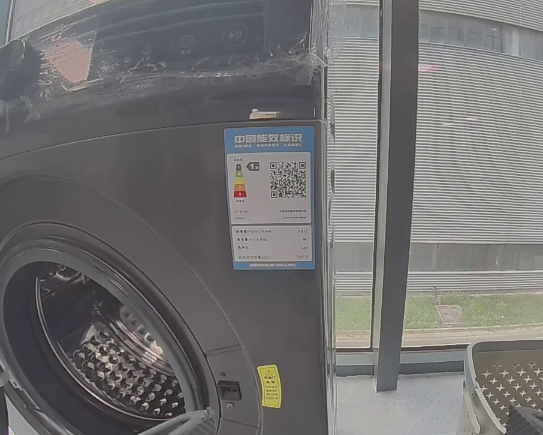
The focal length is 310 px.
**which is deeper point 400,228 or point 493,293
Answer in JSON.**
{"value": "point 493,293"}

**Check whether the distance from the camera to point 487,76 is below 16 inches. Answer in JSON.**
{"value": false}

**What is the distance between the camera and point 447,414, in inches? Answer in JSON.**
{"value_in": 26.3}

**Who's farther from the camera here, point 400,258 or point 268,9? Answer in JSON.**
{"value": "point 400,258"}

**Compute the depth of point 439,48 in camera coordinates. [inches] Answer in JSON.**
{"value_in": 28.4}

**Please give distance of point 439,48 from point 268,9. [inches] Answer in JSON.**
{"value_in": 29.6}

